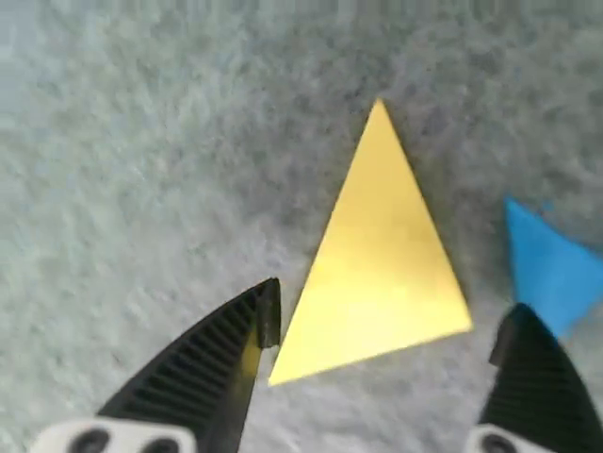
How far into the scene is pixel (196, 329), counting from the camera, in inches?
4.0

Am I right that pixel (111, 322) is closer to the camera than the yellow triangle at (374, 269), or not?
Nope

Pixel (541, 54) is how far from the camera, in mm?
111

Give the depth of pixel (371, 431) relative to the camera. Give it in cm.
14.9

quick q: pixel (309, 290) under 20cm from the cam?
Yep

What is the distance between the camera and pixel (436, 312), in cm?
13.3

